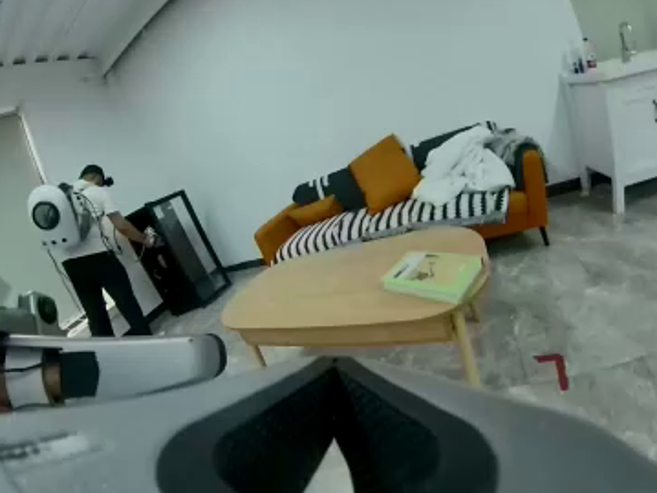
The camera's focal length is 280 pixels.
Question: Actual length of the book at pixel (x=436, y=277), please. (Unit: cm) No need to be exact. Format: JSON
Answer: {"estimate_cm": 26}

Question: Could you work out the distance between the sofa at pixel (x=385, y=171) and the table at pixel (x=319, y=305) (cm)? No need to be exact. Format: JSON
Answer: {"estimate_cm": 110}

